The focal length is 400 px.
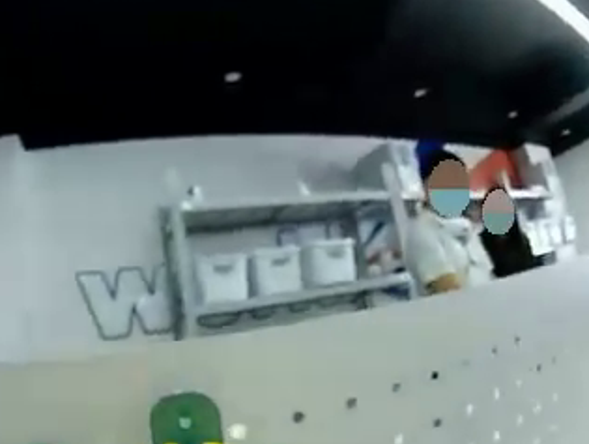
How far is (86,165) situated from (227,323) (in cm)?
146.9

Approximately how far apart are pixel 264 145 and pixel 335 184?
0.659 m

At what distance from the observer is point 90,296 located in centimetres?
225.0

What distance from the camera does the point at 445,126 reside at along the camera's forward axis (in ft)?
12.348

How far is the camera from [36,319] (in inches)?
80.65

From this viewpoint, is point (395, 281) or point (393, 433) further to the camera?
point (395, 281)

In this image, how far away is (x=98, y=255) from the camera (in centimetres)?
234.9

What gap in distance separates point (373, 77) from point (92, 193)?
2.225 m

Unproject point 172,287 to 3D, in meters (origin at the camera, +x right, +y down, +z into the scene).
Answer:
(-0.789, 0.428, 2.482)

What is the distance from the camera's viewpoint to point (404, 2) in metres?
2.251

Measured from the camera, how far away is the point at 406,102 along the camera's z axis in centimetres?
324.7

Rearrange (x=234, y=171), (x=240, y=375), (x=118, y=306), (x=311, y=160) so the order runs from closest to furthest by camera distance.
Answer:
1. (x=240, y=375)
2. (x=118, y=306)
3. (x=234, y=171)
4. (x=311, y=160)

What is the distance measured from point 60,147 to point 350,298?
229.2 centimetres

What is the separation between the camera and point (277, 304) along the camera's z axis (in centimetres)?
212.2

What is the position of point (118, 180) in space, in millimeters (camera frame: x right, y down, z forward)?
(-1202, -304, 2553)

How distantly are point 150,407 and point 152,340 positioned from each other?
96.57 inches

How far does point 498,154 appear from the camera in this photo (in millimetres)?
4389

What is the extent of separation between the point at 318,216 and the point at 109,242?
1.489 metres

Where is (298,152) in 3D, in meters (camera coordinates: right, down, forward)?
(0.044, -0.556, 3.202)

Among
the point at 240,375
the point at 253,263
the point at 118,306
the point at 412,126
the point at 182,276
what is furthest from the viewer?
the point at 412,126

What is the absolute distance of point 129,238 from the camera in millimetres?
2470

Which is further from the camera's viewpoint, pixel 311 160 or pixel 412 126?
pixel 412 126

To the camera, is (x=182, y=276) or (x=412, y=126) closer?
(x=182, y=276)
